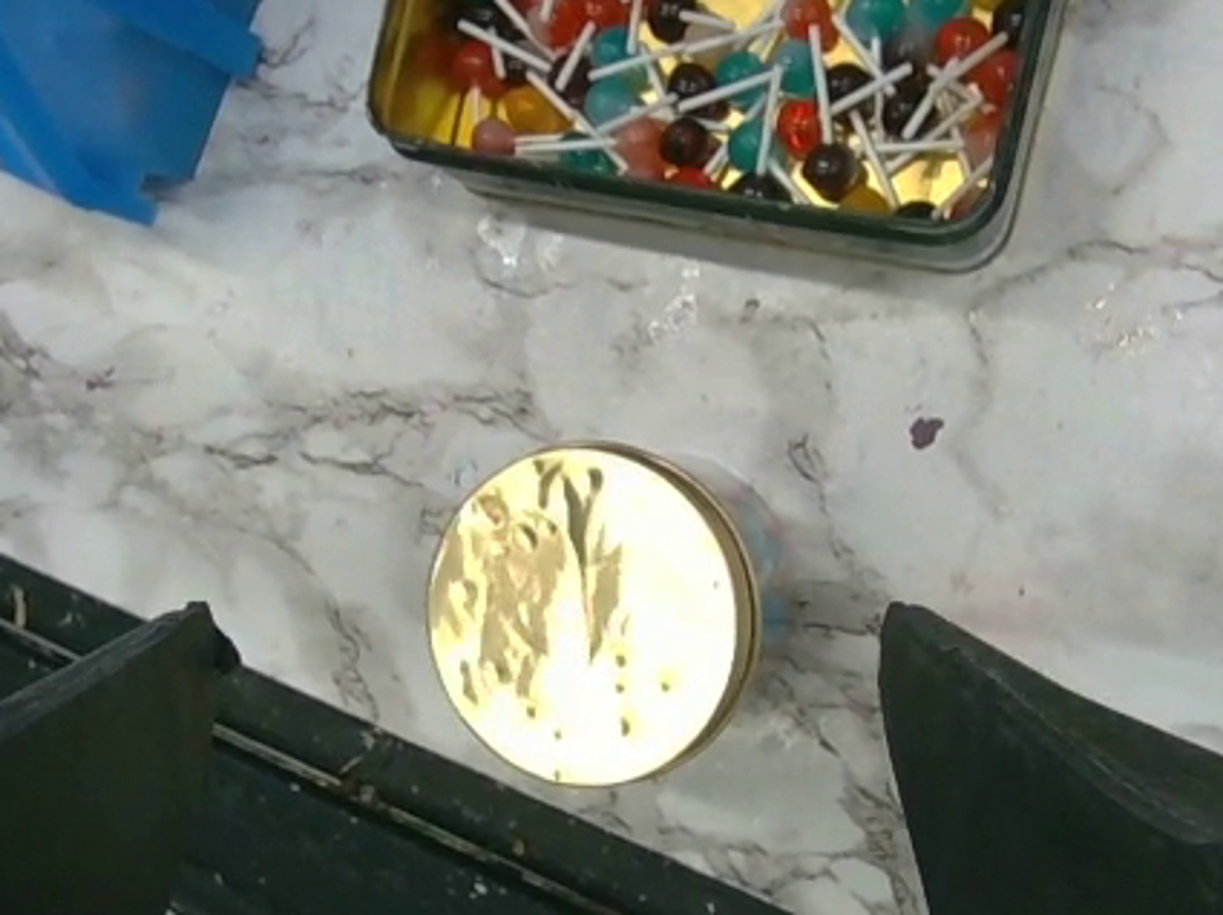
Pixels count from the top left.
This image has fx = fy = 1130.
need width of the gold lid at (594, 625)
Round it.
8 cm

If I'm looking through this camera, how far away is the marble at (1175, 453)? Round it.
28 cm

